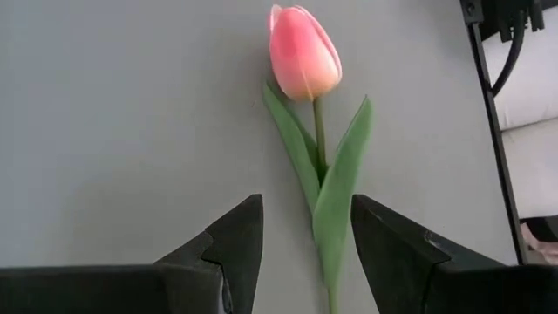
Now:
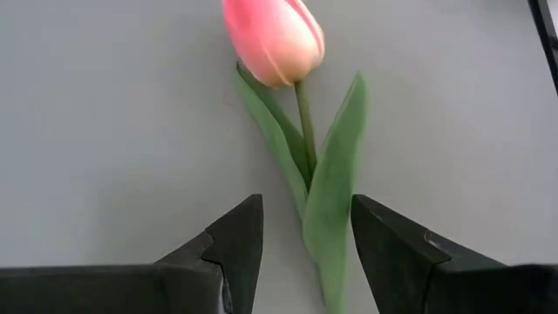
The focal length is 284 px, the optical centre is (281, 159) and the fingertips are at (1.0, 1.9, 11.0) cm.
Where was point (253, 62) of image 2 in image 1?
[287, 81]
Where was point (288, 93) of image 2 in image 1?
[305, 106]
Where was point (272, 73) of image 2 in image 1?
[305, 91]
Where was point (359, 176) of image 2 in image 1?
[360, 180]
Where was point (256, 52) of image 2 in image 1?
[296, 75]
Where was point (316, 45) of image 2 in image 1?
[336, 73]
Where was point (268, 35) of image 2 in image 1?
[308, 63]
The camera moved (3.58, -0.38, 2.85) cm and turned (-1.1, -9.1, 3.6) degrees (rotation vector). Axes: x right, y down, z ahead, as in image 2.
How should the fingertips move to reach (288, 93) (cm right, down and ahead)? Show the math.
Same point in image 1: (305, 106)
Lens distortion: small
Corrected for the turn = (305, 106) rotated by (1.1, 9.1, -3.6) degrees = (348, 96)
Shift in x = 348 − 288 = 60 px
Pixels from centre = 348 − 281 = 67 px
Depth = (focal length × move right − pixels from centre × move ahead) ÷ shift = (284 × 3.58 − 67 × 2.85) ÷ 60 = (1016.72 − 190.95) ÷ 60 = 825.77 ÷ 60 = 13.8 cm
Right of the camera = (x − centre x) × depth ÷ focal length = (288 − 281) × 13.8 ÷ 284 = 0.3 cm
Down from the camera = (y − centre y) × depth ÷ focal length = (93 − 159) × 13.8 ÷ 284 = -3.2 cm
Offset = (right, down, depth) − fingertips = (0.3, -3.2, 13.8) − (1.0, 1.9, 11.0) = (-0.7, -5.1, 2.8) cm
Would closing now pinch that exact spot? no
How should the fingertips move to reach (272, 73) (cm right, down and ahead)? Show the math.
Same point in image 1: (305, 91)
Lens distortion: small
Corrected for the turn = (305, 91) rotated by (1.1, 9.1, -3.6) degrees = (347, 81)
Shift in x = 347 − 272 = 75 px
Pixels from centre = 347 − 281 = 66 px
Depth = (focal length × move right − pixels from centre × move ahead) ÷ shift = (284 × 3.58 − 66 × 2.85) ÷ 75 = (1016.72 − 188.1) ÷ 75 = 828.62 ÷ 75 = 11.0 cm
Right of the camera = (x − centre x) × depth ÷ focal length = (272 − 281) × 11.0 ÷ 284 = -0.3 cm
Down from the camera = (y − centre y) × depth ÷ focal length = (73 − 159) × 11.0 ÷ 284 = -3.3 cm
Offset = (right, down, depth) − fingertips = (-0.3, -3.3, 11.0) − (1.0, 1.9, 11.0) = (-1.3, -5.2, 0.0) cm
Would closing now pinch that exact spot? no
